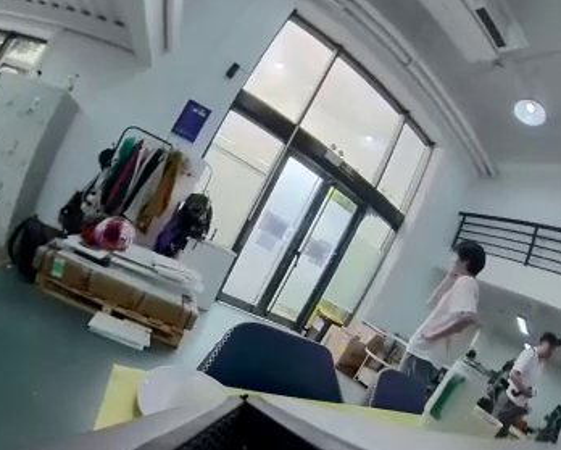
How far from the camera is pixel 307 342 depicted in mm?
519

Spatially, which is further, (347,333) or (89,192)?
(347,333)

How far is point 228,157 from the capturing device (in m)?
3.17

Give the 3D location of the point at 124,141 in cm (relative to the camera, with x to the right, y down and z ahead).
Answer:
(-149.4, -90.3, 214.1)

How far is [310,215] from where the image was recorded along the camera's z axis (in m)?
3.72

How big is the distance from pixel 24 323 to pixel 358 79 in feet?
16.67

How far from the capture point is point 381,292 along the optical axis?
394.3 cm

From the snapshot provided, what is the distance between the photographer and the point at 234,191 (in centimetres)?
323.1

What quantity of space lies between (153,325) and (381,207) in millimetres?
3911

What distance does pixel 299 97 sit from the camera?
3.51 metres

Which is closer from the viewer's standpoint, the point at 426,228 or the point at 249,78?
the point at 249,78

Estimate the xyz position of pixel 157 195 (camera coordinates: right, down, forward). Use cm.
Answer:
(-111.1, -30.1, 208.4)

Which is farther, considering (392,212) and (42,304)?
(392,212)

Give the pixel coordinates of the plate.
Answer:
[174, 389]

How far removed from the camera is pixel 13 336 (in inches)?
28.48

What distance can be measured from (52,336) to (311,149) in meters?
3.62

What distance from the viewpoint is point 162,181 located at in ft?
6.94

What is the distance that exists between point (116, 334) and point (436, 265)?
5.22 meters
